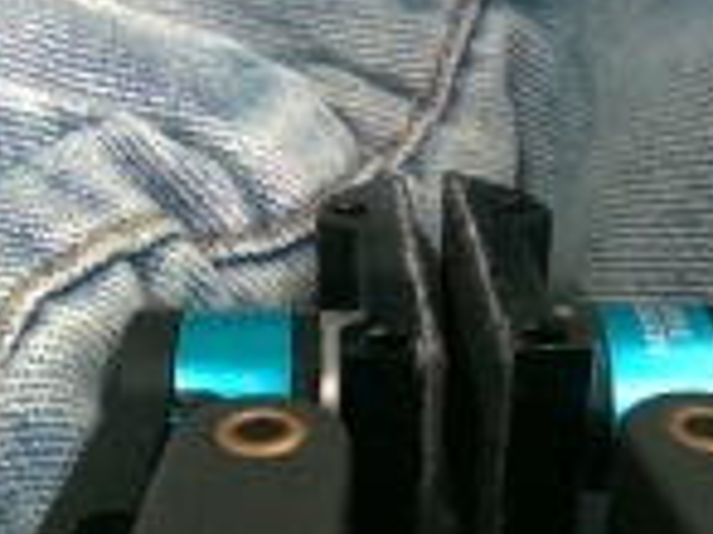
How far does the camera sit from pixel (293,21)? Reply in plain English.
Its depth is about 143 millimeters.

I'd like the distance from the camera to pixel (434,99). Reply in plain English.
Maybe 134 millimeters.

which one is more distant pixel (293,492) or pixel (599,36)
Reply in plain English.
Pixel (599,36), I'd say.

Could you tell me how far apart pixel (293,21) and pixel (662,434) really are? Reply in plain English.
I get 87 millimeters.

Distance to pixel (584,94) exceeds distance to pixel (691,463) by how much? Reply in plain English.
64 millimeters behind.

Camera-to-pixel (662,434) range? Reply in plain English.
76 millimeters, roughly.

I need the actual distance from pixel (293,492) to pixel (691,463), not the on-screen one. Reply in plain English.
It's about 28 millimeters.

